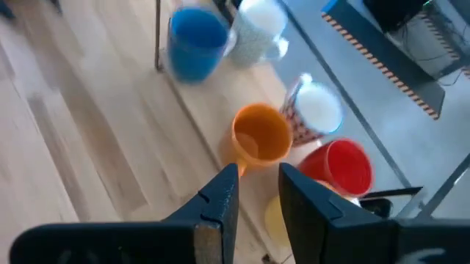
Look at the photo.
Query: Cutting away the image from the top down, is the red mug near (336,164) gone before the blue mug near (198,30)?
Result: No.
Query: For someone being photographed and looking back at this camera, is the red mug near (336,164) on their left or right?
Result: Left.
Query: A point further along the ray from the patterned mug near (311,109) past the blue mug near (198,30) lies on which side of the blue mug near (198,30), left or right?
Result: Left.
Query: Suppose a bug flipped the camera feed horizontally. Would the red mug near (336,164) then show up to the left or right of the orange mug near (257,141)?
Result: Left.
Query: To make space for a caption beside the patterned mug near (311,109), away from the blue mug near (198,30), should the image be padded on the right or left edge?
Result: Right.
